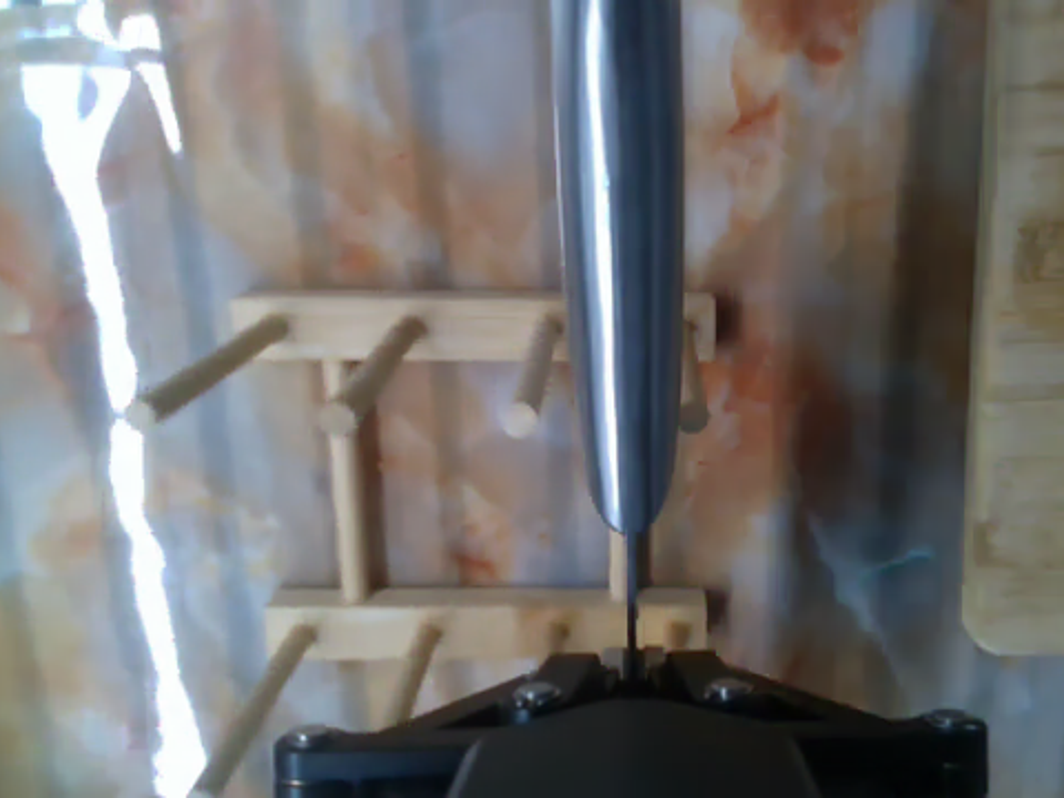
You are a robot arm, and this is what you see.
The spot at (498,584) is zero centimetres above the work surface.
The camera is thirty-four centimetres above the work surface.
